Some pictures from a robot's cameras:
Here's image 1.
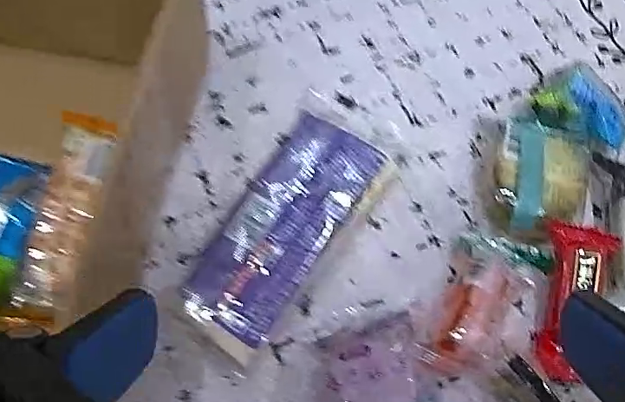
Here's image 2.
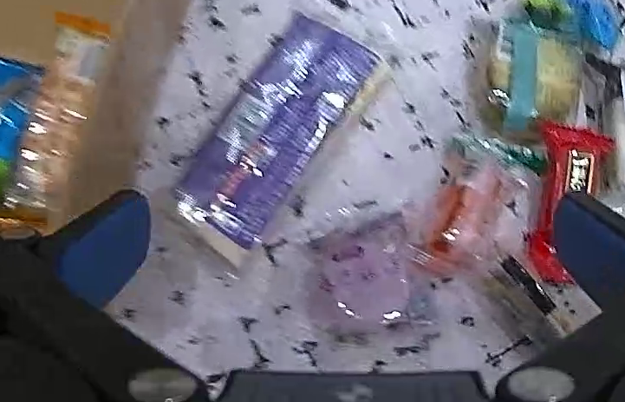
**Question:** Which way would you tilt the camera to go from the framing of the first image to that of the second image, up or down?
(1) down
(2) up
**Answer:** (1)

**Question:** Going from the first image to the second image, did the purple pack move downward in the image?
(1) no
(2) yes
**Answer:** (1)

